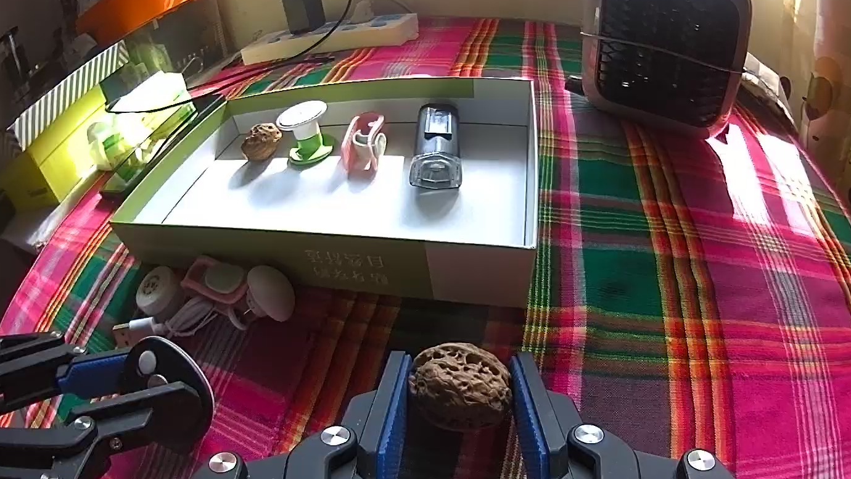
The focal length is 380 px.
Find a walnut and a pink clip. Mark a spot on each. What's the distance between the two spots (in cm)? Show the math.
Walnut: pixel (457, 383), depth ≈ 9.9 cm
Pink clip: pixel (361, 149), depth ≈ 21.1 cm
Offset across the image ≈ 11.5 cm
Depth offset = 21.1 - 9.9 = 11.2 cm
Distance = √(offset across the image² + depth offset²) = √(11.5² + 11.2²) = 16.1 cm
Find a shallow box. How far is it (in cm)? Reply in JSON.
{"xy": [286, 202], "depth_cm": 20.5}
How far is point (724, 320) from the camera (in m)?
0.139
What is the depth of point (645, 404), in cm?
12.1
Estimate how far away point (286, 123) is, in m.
0.206
